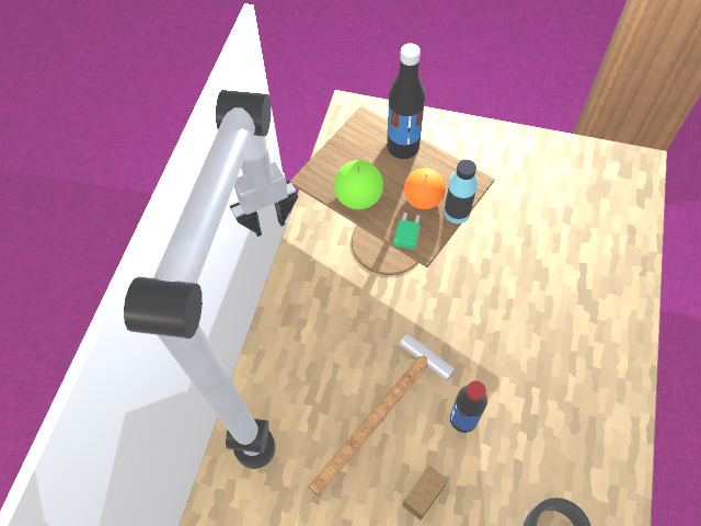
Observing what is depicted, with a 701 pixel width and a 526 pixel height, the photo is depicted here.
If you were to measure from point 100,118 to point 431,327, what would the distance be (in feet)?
5.300

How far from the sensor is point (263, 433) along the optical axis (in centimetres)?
110.1

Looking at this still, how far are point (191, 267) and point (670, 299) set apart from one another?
1.737m

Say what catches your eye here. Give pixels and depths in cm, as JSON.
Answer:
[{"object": "bottle", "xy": [405, 106], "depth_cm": 111.7}, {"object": "hammer", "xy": [382, 409], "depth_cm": 121.0}]

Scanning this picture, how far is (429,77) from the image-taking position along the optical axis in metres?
2.463

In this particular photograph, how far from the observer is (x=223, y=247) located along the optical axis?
161.5 centimetres

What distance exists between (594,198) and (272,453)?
2.767 feet

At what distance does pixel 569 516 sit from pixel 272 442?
51.1 cm

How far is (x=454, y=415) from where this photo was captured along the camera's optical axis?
1179mm

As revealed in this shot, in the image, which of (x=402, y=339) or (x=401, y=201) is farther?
(x=402, y=339)

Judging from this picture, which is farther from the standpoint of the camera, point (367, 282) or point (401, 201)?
point (367, 282)

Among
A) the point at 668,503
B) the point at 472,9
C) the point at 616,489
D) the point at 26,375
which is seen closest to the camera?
the point at 616,489

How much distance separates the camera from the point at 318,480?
1.153 m

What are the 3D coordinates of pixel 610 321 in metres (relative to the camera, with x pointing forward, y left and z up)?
(1.311, -0.500, -0.113)

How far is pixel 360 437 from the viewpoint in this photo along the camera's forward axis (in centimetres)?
118.7

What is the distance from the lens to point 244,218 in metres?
1.034

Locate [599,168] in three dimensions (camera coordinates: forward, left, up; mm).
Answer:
(1487, -543, 207)

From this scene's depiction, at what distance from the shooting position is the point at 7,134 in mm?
2369
